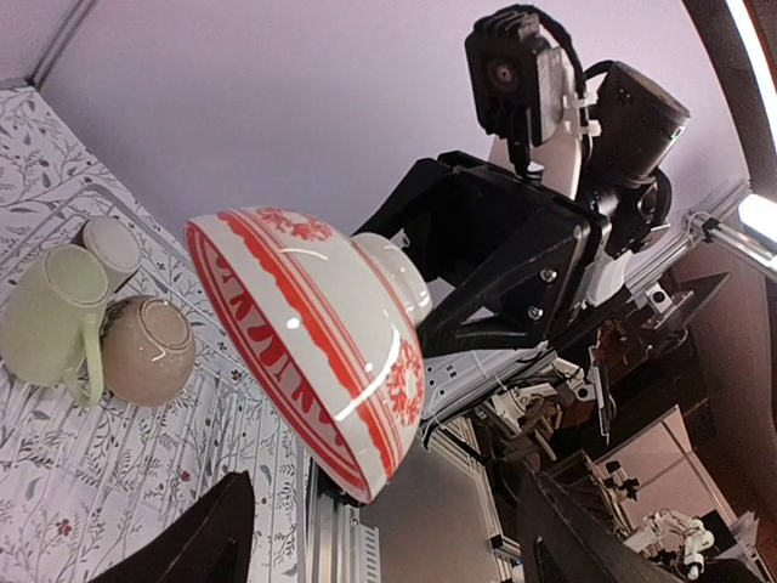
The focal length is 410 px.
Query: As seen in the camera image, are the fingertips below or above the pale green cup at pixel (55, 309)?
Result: Below.
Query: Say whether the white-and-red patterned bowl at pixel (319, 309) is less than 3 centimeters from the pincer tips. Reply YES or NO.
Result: NO.
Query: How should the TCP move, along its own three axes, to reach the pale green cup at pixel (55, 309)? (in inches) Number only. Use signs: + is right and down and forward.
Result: -8.7, 0.8, 5.0
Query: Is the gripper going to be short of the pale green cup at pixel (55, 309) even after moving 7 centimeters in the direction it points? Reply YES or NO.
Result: YES.
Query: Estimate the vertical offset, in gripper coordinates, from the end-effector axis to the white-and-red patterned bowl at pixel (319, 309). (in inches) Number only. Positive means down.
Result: -1.6
